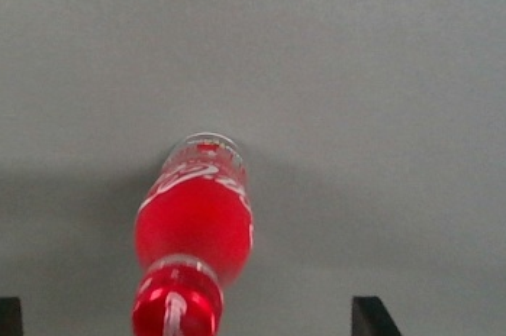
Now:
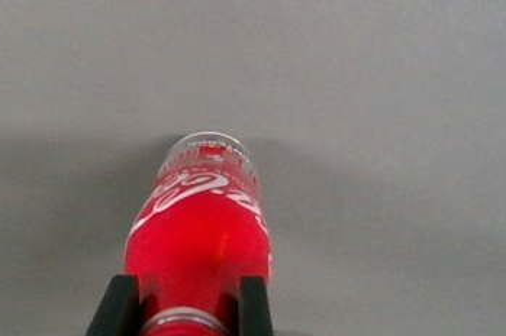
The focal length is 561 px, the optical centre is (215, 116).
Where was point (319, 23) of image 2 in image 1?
out of view
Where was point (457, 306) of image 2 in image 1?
[418, 270]
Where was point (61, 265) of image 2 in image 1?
[20, 240]
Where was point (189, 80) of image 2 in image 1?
[136, 49]
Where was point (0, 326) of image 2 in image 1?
out of view
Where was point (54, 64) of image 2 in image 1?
[5, 39]
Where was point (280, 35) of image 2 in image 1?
[223, 1]
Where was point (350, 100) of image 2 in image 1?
[296, 63]
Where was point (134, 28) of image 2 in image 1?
[80, 0]
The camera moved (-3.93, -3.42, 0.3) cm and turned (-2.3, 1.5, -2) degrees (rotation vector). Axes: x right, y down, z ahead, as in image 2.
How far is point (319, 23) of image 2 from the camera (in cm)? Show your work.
In image 1: out of view, so can't triangulate
Depth ~ 32.8 cm
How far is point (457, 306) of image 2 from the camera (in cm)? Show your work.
In image 1: (418, 270)
Lens distortion: small
Without the rotation = (418, 270) rotated by (2.3, -1.5, 2) degrees = (395, 251)
Shift in x = 395 - 457 = -62 px
Pixels from centre = 395 - 215 = 180 px
Depth = (focal length * move right - pixels from centre * move ahead) / shift = (561 * (-3.93) - 180 * 0.3) / (-62) = (-2204.73 - 54) / (-62) = -2258.73 / (-62) = 36.4 cm
